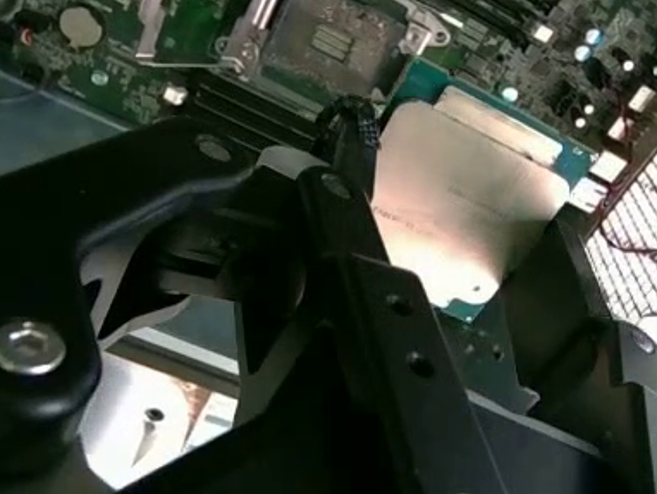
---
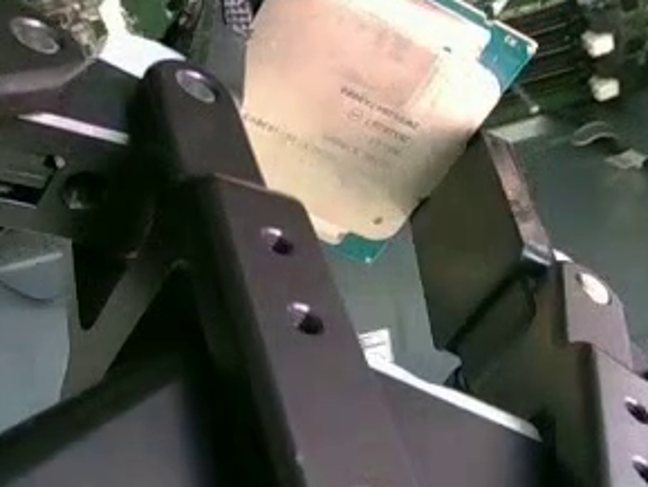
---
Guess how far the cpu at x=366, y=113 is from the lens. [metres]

0.151 m

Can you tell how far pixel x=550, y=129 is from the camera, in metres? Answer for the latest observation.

0.373 m

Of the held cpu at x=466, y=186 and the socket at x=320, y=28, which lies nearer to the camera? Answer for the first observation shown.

the held cpu

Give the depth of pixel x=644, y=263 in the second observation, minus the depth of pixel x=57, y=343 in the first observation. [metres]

0.226 m

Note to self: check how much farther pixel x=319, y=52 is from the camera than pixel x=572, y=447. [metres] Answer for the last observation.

0.049 m

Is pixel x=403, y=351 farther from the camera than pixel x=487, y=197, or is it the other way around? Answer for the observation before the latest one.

pixel x=487, y=197

